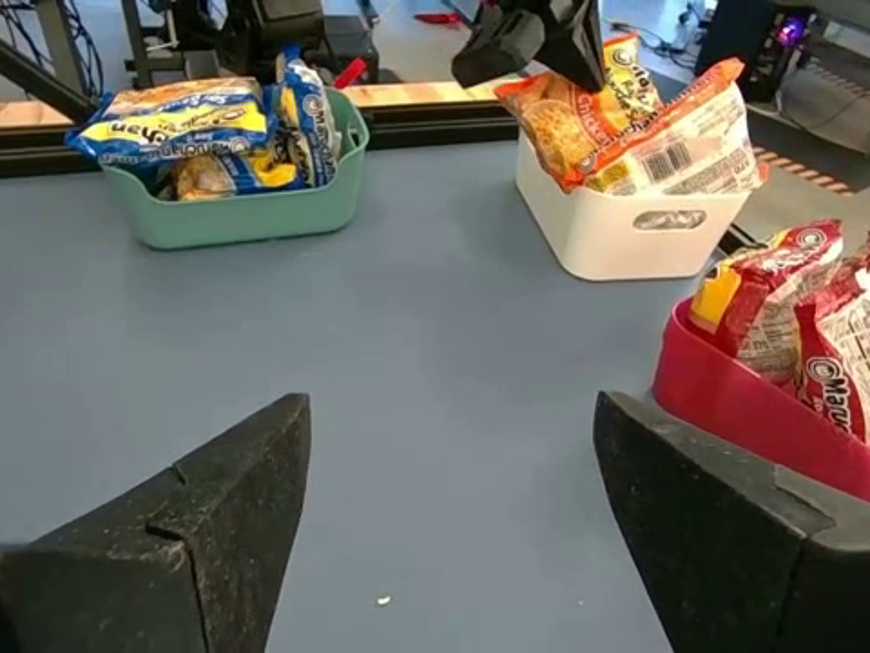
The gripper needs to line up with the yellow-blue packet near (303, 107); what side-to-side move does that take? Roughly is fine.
Left 4 inches.
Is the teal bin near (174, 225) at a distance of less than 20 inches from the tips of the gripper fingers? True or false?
True.
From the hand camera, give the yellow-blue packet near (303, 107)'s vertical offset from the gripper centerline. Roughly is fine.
Up 2 inches.
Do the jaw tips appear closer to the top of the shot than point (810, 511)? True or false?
True.
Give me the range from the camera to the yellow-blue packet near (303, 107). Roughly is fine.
~18 inches.
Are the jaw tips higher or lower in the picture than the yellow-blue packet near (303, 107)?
Lower.
